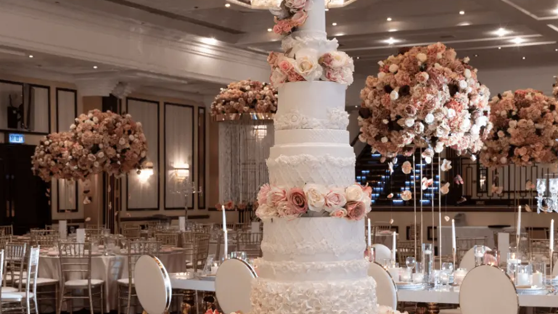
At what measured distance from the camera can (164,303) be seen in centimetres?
648

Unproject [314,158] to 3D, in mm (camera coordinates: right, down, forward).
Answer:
(123, 6, 3145)

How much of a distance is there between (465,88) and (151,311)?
2834 millimetres

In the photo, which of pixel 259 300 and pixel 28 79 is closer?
pixel 259 300

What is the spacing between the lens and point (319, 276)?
10.2ft

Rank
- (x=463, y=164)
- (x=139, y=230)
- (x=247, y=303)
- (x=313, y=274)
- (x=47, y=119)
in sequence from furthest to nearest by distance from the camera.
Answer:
1. (x=463, y=164)
2. (x=47, y=119)
3. (x=139, y=230)
4. (x=247, y=303)
5. (x=313, y=274)

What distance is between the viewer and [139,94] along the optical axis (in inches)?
803

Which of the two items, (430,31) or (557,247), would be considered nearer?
(557,247)

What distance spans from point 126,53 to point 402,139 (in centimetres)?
1036

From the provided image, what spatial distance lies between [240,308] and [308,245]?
318cm

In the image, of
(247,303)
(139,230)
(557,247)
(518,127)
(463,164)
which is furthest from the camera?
(463,164)

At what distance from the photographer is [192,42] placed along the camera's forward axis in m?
17.8

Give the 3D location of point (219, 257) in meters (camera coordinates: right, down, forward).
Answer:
(-0.73, 1.25, 11.15)

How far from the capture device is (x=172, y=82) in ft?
60.7

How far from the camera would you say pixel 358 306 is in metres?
3.14

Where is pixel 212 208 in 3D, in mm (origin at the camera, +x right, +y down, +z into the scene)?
(-1649, 1285, 22295)

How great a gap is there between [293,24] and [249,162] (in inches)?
362

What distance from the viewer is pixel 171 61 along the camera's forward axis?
17.3 m

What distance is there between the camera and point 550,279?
6829 millimetres

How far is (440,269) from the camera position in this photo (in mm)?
7301

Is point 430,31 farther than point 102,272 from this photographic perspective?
Yes

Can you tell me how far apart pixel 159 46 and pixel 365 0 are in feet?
14.4

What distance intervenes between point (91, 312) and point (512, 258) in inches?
206
